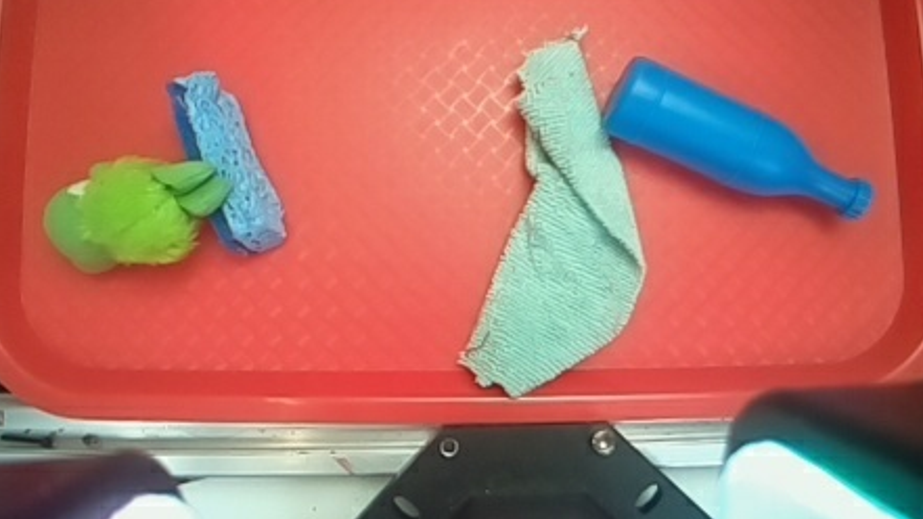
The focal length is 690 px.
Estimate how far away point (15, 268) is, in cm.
28.2
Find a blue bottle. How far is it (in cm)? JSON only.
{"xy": [733, 141], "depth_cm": 26.8}
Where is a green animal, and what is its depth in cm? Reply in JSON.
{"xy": [137, 216], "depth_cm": 24.6}
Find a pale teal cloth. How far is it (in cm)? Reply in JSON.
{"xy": [566, 229], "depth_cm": 27.7}
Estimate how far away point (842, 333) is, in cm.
28.6
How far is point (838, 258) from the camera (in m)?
0.289
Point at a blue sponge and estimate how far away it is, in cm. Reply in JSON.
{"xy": [227, 162], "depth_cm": 25.9}
